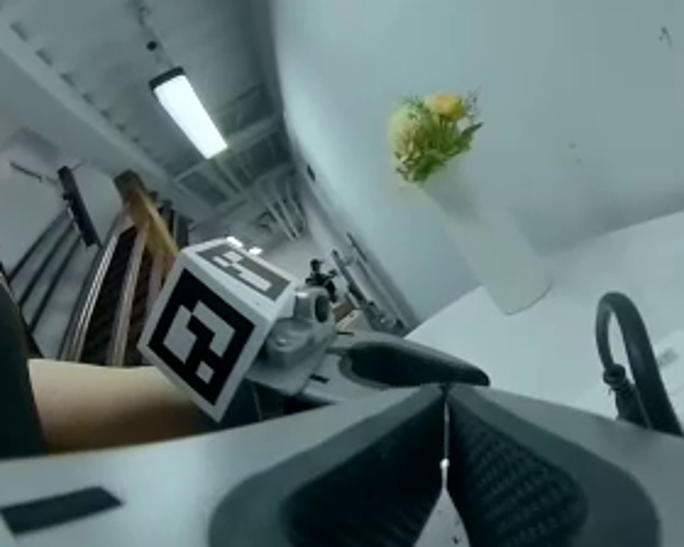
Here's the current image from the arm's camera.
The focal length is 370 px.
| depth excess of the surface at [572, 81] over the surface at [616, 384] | 26.8cm |
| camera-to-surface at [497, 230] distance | 47.9cm |
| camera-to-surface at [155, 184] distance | 317.6cm |
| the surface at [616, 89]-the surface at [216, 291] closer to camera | The surface at [216, 291] |
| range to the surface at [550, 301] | 44.4cm |
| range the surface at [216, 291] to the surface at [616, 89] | 51.8cm |
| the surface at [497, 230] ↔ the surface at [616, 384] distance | 35.5cm |
